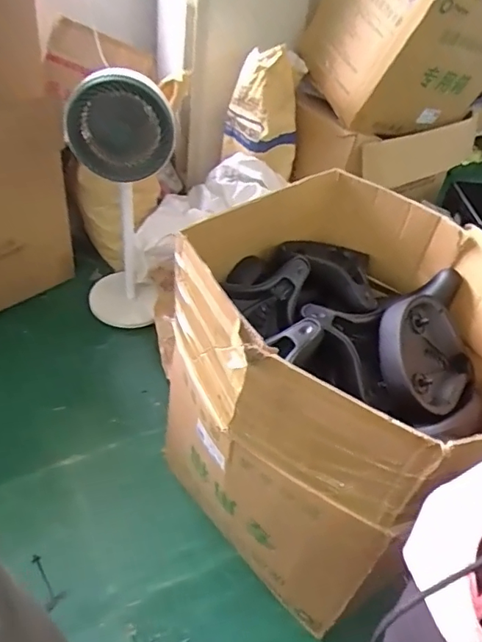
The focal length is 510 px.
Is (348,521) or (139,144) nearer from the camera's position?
(348,521)

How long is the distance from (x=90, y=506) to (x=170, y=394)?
36.6cm

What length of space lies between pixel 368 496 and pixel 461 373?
38.0cm

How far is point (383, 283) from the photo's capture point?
1288mm

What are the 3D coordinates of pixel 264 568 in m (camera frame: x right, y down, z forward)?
(0.053, 0.551, 1.142)

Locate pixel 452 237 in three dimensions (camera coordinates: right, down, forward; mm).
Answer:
(439, -173, 1061)

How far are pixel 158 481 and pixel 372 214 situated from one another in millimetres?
868

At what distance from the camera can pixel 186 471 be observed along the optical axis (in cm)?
132.9

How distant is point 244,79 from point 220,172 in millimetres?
336

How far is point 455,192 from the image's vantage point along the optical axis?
2298 mm

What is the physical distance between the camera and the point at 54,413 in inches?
58.39

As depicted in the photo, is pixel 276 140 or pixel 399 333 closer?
pixel 399 333

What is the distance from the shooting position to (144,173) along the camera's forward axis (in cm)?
134.6

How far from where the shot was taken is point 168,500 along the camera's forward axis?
1.33m

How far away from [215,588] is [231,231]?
2.723 feet

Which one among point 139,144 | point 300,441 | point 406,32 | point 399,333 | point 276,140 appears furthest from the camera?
point 276,140

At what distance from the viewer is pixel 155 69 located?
5.429ft

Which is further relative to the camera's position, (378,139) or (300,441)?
(378,139)

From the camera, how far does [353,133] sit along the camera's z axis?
5.921 ft

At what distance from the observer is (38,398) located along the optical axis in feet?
4.94

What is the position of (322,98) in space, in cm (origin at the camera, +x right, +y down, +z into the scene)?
(29.2, -80.1, 184.0)

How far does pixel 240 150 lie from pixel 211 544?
52.52 inches

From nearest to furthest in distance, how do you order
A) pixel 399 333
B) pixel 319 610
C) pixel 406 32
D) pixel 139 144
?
pixel 399 333
pixel 319 610
pixel 139 144
pixel 406 32
